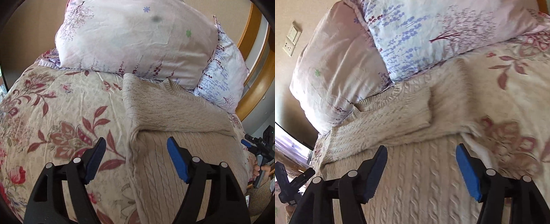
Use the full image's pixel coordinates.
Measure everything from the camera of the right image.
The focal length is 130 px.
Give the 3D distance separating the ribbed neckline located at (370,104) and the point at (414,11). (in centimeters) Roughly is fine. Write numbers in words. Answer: twenty-seven centimetres
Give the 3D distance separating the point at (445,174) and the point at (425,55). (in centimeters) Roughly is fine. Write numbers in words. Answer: twenty-three centimetres
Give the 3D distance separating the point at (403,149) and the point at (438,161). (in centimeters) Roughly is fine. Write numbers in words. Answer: seven centimetres
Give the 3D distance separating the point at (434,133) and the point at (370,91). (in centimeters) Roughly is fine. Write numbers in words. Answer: twenty-seven centimetres
